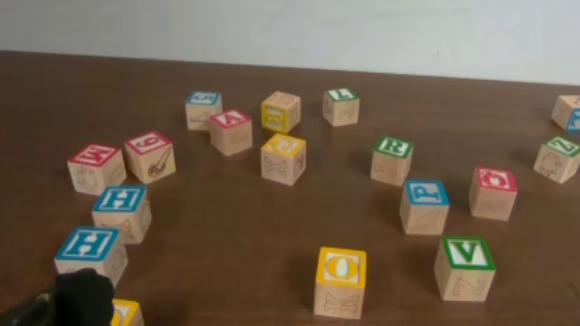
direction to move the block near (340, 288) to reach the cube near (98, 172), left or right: left
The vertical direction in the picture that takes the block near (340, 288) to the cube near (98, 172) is up.
